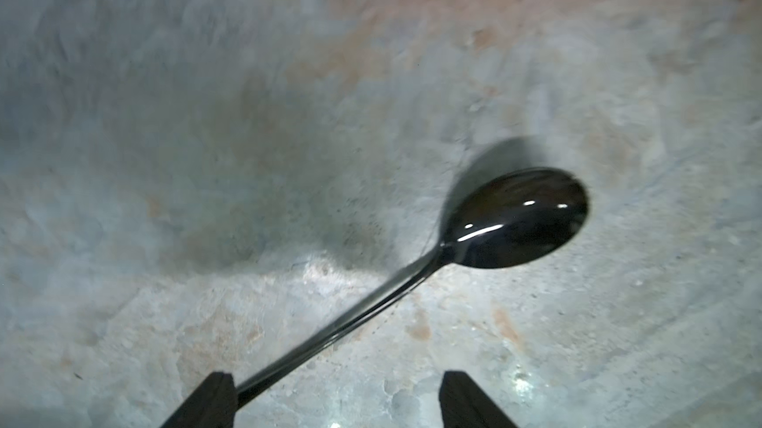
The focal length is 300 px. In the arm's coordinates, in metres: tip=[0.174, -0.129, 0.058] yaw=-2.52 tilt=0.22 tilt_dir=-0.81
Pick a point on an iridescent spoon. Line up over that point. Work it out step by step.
Iridescent spoon: pixel (523, 214)
Spot straight below the gripper: (341, 298)
Offset right in the picture ≈ 0.073 m
Offset up in the picture ≈ 0.044 m
Picture right, in the arm's axes = (cos(yaw), sin(yaw)) = (cos(-2.52), sin(-2.52)) = (-0.813, -0.582)
Picture up, in the arm's axes = (-sin(yaw), cos(yaw)) = (0.582, -0.813)
Move = offset right * picture right + offset up * picture up = 0.073 * (-0.813, -0.582) + 0.044 * (0.582, -0.813) = (-0.034, -0.078) m
New position = tip + move = (0.174, -0.129) + (-0.034, -0.078) = (0.140, -0.207) m
Length of the move = sqrt((-0.034)^2 + (-0.078)^2) = 0.085 m
Lined up before moving (within 0.02 m)? 0.085 >= 0.02, so no
